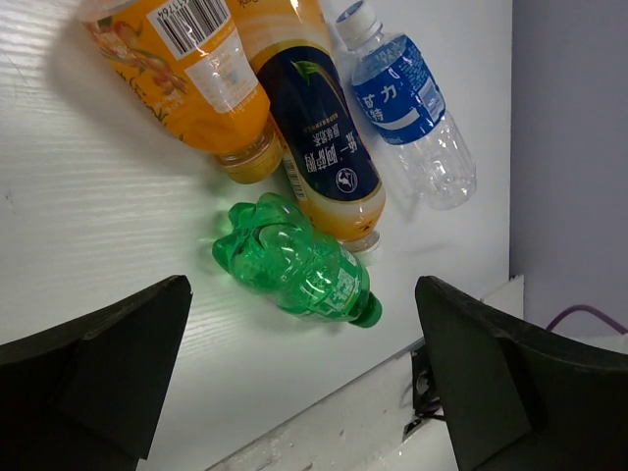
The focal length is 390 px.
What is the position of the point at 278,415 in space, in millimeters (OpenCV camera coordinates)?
(-31, 138, 303)

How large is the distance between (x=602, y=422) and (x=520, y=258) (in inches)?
28.93

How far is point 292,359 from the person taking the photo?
31.0 centimetres

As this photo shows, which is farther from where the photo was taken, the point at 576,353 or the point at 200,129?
the point at 200,129

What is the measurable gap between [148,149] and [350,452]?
32.8 centimetres

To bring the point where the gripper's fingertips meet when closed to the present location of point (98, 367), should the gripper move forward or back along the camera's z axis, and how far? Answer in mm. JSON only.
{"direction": "back", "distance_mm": 59}

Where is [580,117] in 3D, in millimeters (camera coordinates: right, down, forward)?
(428, -201, 616)

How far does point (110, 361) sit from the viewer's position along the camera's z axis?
0.312 ft

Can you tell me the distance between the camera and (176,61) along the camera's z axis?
162 mm

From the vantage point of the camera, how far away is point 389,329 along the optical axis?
0.41 m

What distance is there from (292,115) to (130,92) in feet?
0.30

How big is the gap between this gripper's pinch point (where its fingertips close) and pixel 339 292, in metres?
0.11

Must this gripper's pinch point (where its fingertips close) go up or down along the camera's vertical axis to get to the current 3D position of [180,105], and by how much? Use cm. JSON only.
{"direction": "up", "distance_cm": 8.4}

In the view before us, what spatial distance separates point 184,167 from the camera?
0.767 feet

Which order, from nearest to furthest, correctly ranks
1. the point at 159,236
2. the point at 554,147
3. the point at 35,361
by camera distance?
the point at 35,361, the point at 159,236, the point at 554,147

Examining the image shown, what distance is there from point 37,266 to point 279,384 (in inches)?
7.37

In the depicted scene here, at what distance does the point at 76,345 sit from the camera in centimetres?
8.3

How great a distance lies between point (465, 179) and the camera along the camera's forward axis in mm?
381

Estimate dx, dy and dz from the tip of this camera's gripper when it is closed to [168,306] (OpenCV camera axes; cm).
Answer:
(-4.5, 0.6, -1.8)

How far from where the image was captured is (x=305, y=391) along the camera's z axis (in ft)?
1.06

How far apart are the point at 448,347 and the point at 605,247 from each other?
661 millimetres

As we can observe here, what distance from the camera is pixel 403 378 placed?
432mm

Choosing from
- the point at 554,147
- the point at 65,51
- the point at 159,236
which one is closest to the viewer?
the point at 65,51

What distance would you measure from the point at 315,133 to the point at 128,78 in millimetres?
108

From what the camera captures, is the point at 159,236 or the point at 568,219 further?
the point at 568,219

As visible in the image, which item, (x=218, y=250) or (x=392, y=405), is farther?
(x=392, y=405)

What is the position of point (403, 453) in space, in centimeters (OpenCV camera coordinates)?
(10.2, 25.0, 44.7)
